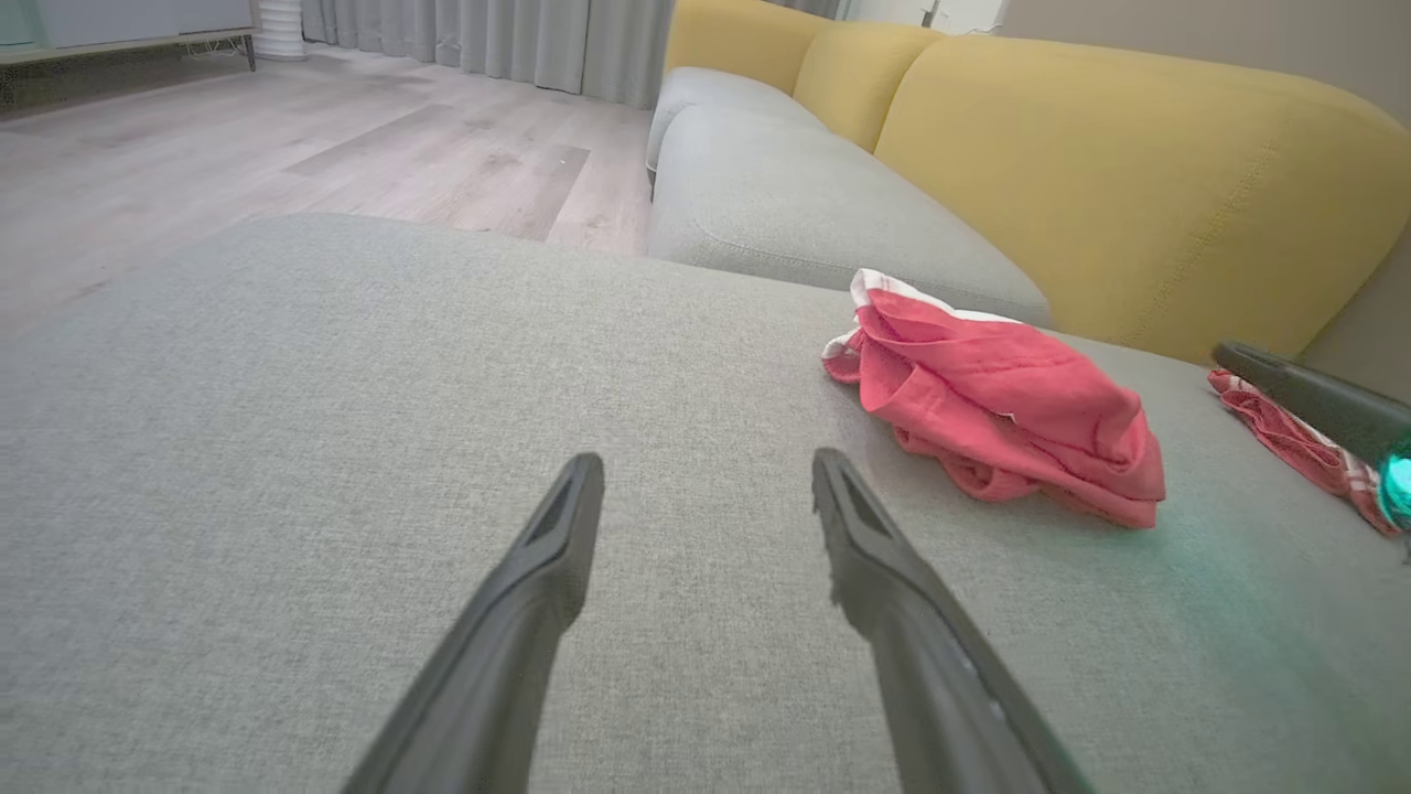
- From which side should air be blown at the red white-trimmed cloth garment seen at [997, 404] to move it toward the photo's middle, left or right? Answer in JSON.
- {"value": "right"}
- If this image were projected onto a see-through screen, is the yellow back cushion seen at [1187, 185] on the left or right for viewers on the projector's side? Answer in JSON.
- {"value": "right"}
